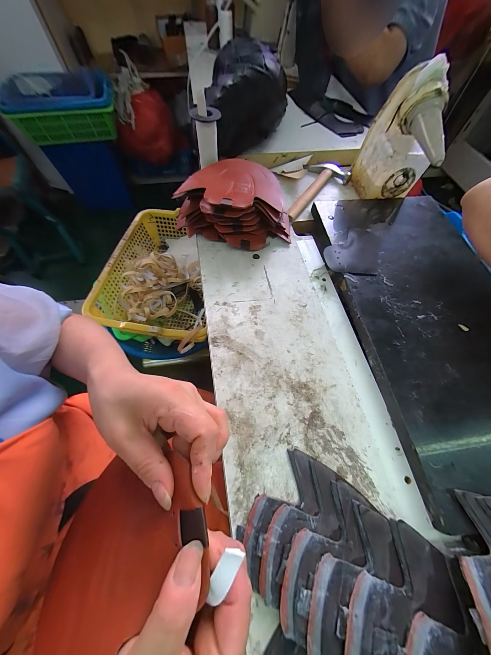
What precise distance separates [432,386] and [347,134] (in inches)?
28.94

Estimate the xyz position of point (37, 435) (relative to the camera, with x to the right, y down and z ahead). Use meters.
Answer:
(-0.192, 0.100, 0.202)

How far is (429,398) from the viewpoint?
1.054ft

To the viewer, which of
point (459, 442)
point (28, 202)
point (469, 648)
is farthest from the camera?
point (28, 202)

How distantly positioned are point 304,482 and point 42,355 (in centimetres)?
35.6

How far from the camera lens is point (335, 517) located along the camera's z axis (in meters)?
0.268

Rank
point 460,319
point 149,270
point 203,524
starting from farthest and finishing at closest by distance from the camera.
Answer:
1. point 149,270
2. point 460,319
3. point 203,524

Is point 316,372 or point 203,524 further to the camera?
point 316,372

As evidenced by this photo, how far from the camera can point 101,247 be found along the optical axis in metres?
1.400

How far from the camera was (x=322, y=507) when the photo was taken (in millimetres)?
274

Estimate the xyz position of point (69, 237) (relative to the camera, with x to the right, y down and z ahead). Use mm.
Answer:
(-1044, -531, 1300)

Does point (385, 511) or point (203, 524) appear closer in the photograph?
point (203, 524)

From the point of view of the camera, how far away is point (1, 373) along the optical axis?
180mm

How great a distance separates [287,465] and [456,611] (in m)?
0.205

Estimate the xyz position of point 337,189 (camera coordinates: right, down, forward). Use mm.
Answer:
(252, -380, 602)

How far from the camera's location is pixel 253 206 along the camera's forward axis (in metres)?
0.417

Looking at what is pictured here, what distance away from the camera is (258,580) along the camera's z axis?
24.1 cm

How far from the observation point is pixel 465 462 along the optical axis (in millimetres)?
284

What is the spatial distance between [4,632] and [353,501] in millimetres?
369

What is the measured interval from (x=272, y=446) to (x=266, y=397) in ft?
0.220

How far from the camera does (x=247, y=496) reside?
0.917ft

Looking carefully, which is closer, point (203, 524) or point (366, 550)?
point (203, 524)

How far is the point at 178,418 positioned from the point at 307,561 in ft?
0.804
